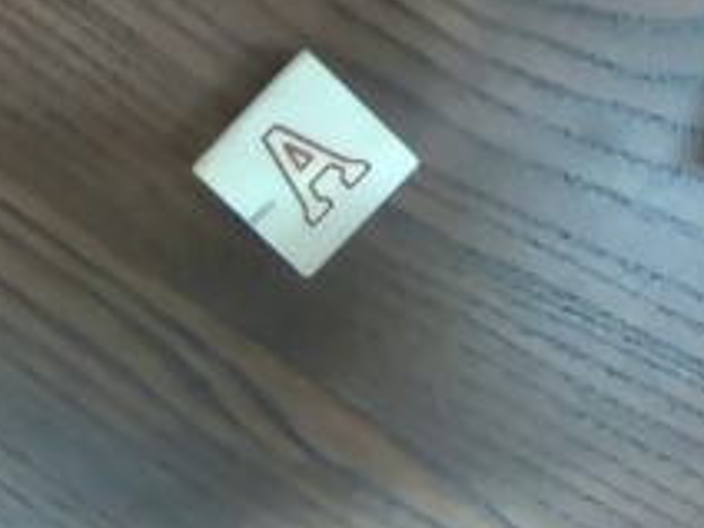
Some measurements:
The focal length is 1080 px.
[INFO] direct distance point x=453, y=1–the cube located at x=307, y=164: 52 millimeters
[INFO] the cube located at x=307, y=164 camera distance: 196 millimeters
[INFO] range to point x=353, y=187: 197 millimeters
